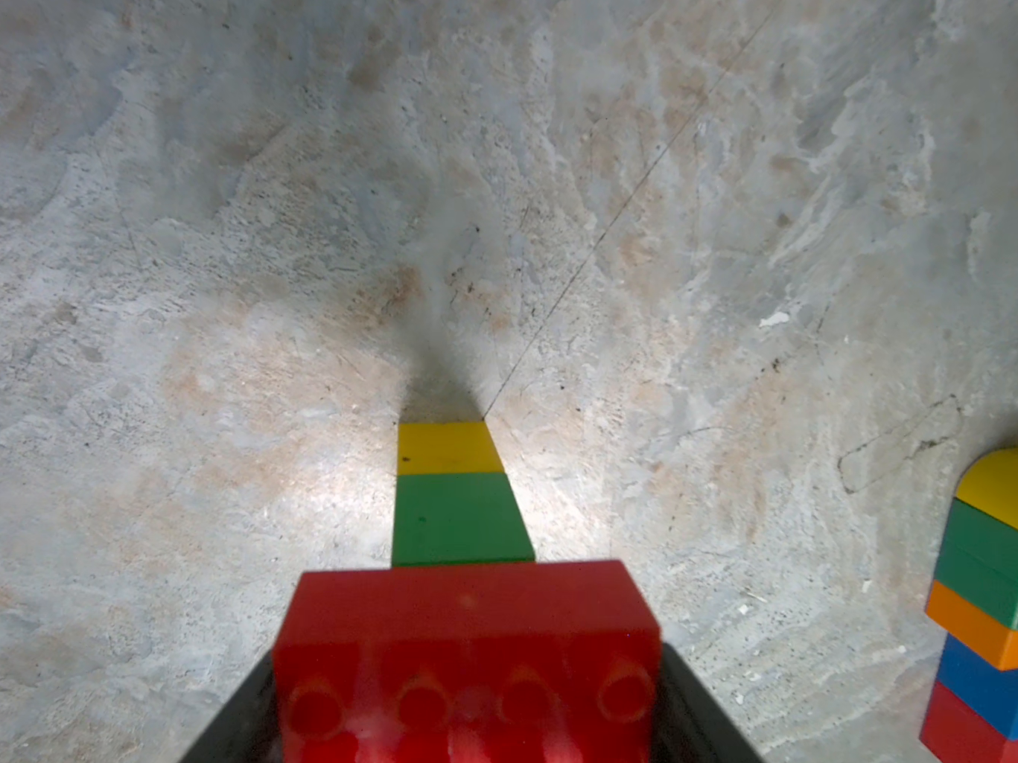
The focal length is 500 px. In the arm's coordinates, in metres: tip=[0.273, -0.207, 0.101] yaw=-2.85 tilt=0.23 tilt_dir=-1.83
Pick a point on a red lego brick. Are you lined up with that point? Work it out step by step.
Red lego brick: pixel (460, 679)
Going straight down, the gripper lands at: (469, 664)
Offset right in the picture: about -0.003 m
Offset up in the picture: about 0.008 m, after correcting for the viewing angle (in raw pixels, the point is below the landing spot)
Picture right, in the arm's axes = (cos(yaw), sin(yaw)) = (cos(-2.85), sin(-2.85)) = (-0.958, -0.287)
Picture up, in the arm's axes = (-sin(yaw), cos(yaw)) = (0.287, -0.958)
Move = offset right * picture right + offset up * picture up = -0.003 * (-0.958, -0.287) + 0.008 * (0.287, -0.958) = (0.005, -0.007) m
Target = tip + move = (0.273, -0.207) + (0.005, -0.007) = (0.278, -0.214) m
Length of the move = sqrt(0.005^2 + (-0.007)^2) = 0.009 m
Lined up (within 0.02 m)? 0.009 < 0.02, so yes
